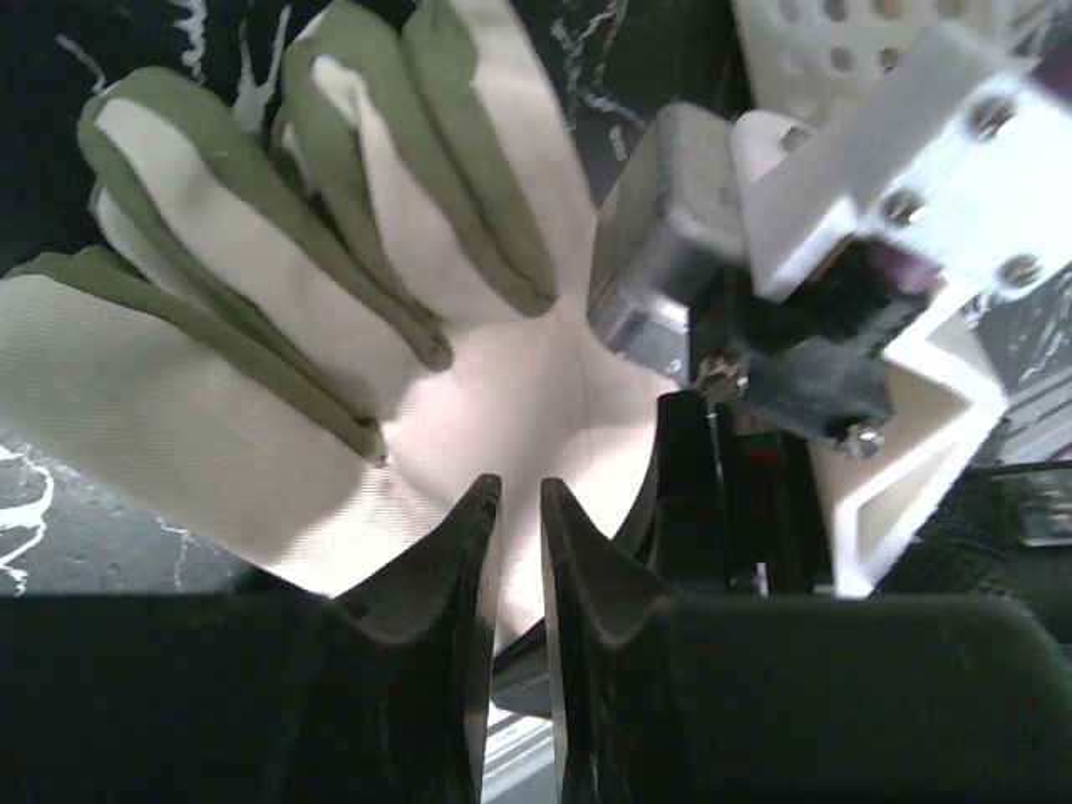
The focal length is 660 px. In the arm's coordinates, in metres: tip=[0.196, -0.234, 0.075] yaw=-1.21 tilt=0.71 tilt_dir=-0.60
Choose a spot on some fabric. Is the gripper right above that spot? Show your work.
Fabric: at (419, 310)
Going straight down, the gripper lands at: (459, 438)
Offset right in the image ≈ -0.006 m
Offset up in the image ≈ 0.034 m
Image right, in the arm's axes = (cos(yaw), sin(yaw)) = (cos(-1.21), sin(-1.21)) = (0.353, -0.936)
Image up, in the arm's axes = (-sin(yaw), cos(yaw)) = (0.936, 0.353)
Move = offset right * image right + offset up * image up = -0.006 * (0.353, -0.936) + 0.034 * (0.936, 0.353) = (0.030, 0.018) m
Target = tip + move = (0.196, -0.234) + (0.030, 0.018) = (0.226, -0.216) m
Distance to move = sqrt(0.030^2 + 0.018^2) = 0.035 m
Lined up (within 0.02 m)? 0.035 >= 0.02, so no
